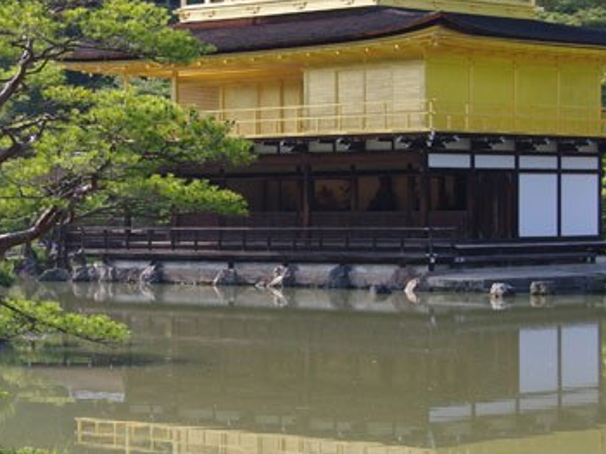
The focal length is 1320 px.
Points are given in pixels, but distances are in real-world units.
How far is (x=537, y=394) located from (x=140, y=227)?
17.6 metres

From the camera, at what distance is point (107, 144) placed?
9.46 m

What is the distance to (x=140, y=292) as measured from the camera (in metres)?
27.1

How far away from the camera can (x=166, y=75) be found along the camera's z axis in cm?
3260

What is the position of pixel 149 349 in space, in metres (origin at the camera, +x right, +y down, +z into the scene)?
(-2.09, 1.67, 17.89)

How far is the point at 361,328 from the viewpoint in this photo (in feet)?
66.8

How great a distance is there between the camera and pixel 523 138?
28.8 m

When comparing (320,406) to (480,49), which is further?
(480,49)

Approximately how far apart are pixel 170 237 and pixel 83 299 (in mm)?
5106

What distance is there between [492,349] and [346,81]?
11.8 meters

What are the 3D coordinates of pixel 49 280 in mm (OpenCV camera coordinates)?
(-5833, 1232, 30072)

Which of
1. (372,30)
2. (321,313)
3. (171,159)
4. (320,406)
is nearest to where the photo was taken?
(171,159)

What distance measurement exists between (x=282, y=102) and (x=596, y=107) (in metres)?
7.01

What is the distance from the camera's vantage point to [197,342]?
61.5ft

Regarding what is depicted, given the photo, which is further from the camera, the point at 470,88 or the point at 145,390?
the point at 470,88

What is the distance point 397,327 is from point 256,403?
7121mm

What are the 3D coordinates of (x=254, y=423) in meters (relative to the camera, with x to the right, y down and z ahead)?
(-0.47, 1.89, 12.75)

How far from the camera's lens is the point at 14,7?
358 inches

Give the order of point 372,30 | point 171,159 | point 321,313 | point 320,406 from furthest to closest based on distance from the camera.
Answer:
point 372,30
point 321,313
point 320,406
point 171,159

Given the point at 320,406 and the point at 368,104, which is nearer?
the point at 320,406

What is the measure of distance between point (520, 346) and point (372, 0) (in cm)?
1324

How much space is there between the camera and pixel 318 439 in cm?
1198

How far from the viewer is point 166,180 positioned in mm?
9627
